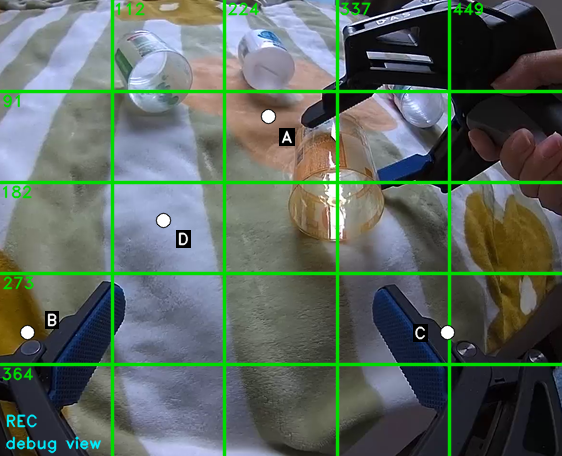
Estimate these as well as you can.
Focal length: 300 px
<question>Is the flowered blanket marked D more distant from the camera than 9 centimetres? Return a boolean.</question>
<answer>True</answer>
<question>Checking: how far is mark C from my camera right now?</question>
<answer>Depth: 17.9 centimetres.</answer>
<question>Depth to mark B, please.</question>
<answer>Somewhere near 9.9 centimetres.</answer>
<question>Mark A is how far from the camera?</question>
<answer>Approximately 28.1 centimetres.</answer>
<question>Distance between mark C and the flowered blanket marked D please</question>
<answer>Somewhere around 20.7 centimetres.</answer>
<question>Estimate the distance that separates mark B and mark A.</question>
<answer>That's roughly 27.1 centimetres.</answer>
